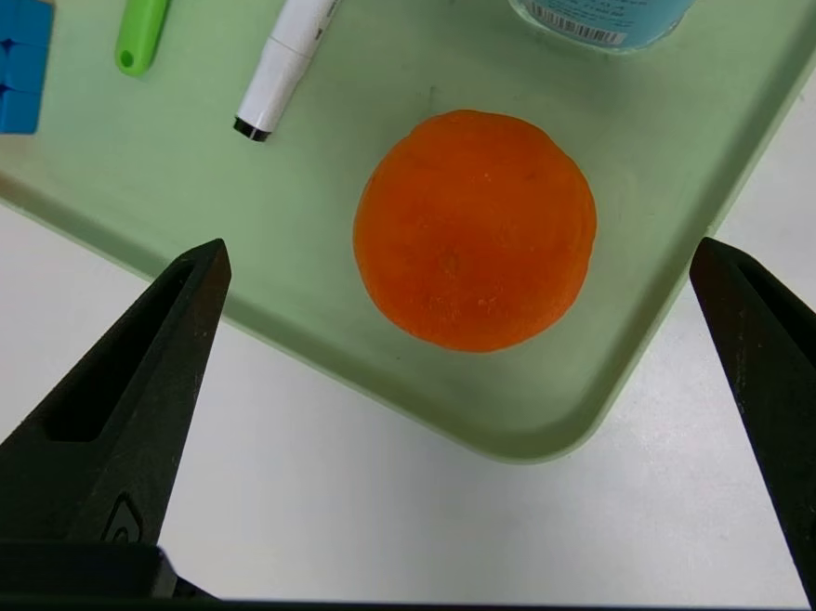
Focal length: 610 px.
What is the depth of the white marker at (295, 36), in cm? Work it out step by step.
Actual span ~ 1.6 cm
Edges: (274, 26), (316, 46)
Span in pixels = sqrt((316 - 274)**2 + (46 - 26)**2) = 47 px
Distance from the camera = focal length * actual span / span in pixels = 610 * 1.6 / 47 = 20.8 cm
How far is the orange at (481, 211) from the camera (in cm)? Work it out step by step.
Actual span ~ 6.7 cm
Edges: (437, 343), (513, 118)
Span in pixels = sqrt((513 - 437)**2 + (343 - 118)**2) = 237 px
Distance from the camera = focal length * actual span / span in pixels = 610 * 6.7 / 237 = 17.2 cm
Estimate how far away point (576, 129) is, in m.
0.223
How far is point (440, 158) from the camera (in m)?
0.165
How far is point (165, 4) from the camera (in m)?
0.235
